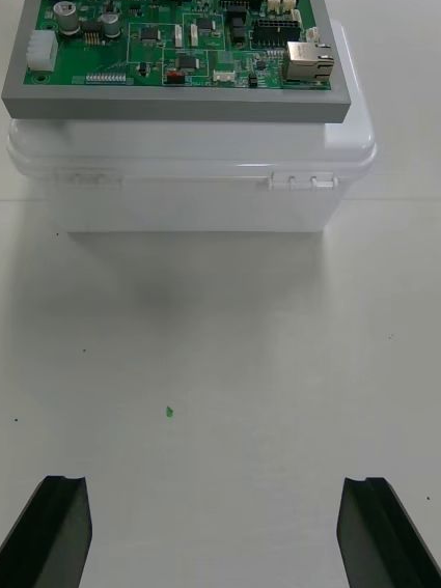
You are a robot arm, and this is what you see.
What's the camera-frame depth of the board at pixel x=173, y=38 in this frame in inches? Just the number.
9.5

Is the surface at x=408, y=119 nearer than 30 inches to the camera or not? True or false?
True

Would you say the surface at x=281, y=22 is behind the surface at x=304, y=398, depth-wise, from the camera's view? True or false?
False

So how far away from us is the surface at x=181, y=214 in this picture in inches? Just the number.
13.2

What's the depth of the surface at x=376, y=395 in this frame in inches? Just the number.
12.7

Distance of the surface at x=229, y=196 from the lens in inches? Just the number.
12.3

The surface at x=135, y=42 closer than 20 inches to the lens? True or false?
True

